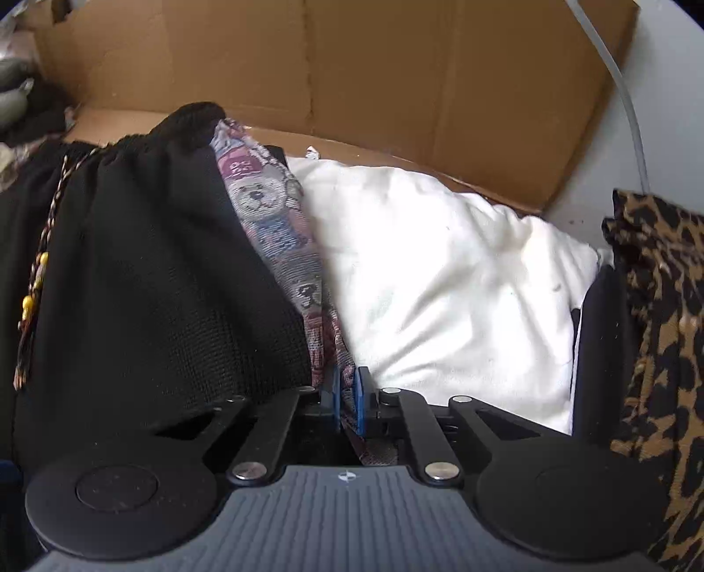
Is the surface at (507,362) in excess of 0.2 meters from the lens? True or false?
False
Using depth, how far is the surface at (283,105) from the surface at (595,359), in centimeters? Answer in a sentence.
The vector from the surface at (283,105) to the surface at (595,359) has a length of 32.0 centimeters.
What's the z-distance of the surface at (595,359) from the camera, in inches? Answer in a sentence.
The distance between the lens and the surface at (595,359) is 5.2 inches.
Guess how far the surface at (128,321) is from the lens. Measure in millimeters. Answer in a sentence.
The surface at (128,321) lies at roughly 145 millimeters from the camera.
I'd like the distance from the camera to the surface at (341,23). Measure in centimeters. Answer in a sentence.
In camera coordinates, the surface at (341,23) has a depth of 18.5 centimeters.
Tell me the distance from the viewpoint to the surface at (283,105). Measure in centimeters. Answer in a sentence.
In camera coordinates, the surface at (283,105) has a depth of 27.3 centimeters.
